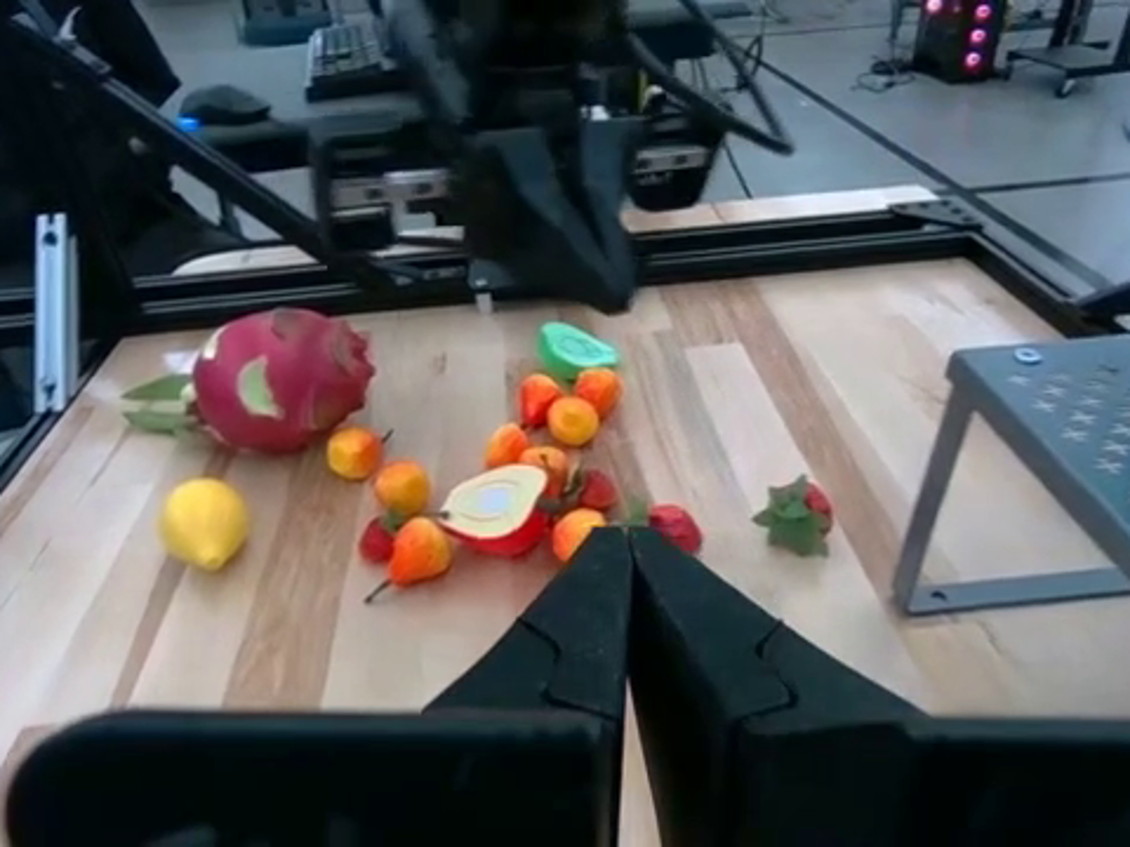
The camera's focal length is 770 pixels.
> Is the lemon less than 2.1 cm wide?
nope
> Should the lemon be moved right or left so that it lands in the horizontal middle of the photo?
right
